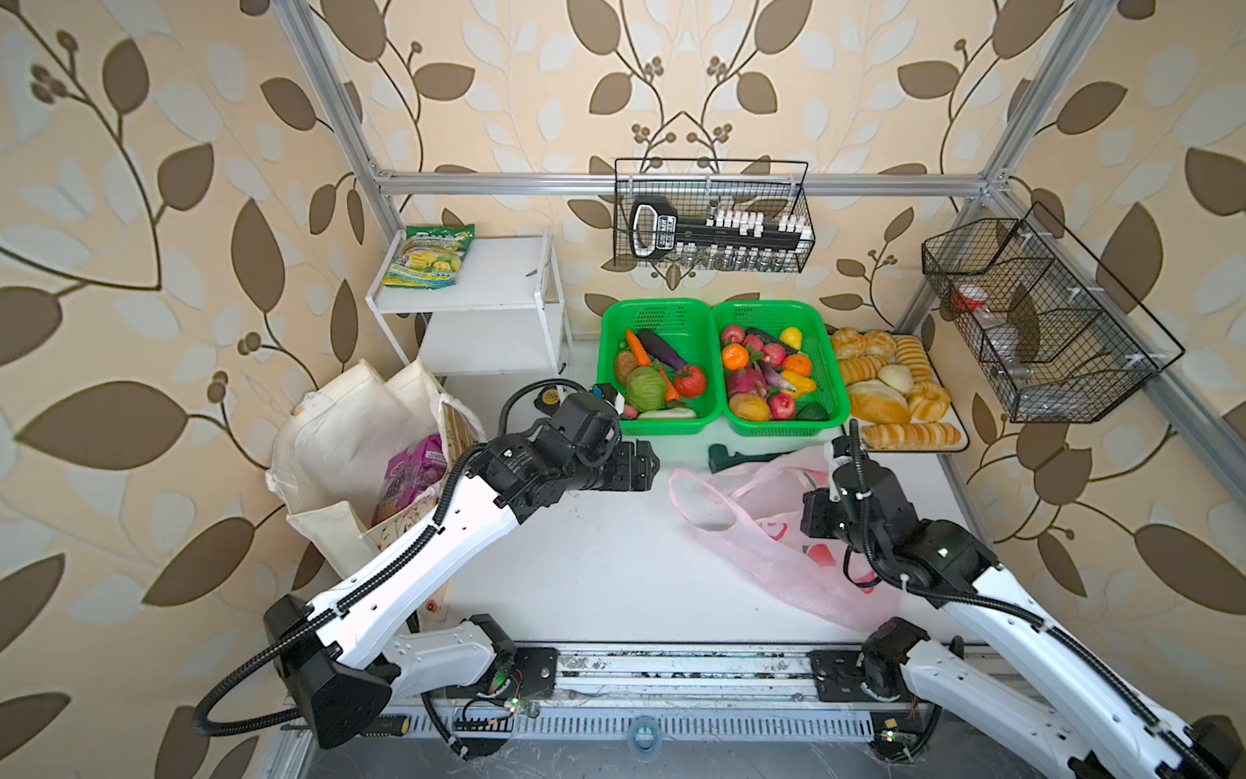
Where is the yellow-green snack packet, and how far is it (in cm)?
(429, 258), 85.5 cm
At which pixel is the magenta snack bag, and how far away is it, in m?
(404, 477), 0.841 m
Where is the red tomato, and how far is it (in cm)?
(689, 383), 104.3 cm
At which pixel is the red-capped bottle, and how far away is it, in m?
(969, 298), 0.822 m
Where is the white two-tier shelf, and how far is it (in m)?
(504, 311), 0.825 m
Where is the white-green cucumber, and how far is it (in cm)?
(675, 413), 102.3 cm
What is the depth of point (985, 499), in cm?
95.9
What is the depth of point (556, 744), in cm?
69.8
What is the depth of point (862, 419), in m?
1.040
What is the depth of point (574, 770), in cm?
68.0
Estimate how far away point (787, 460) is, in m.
0.892
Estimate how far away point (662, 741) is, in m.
0.692
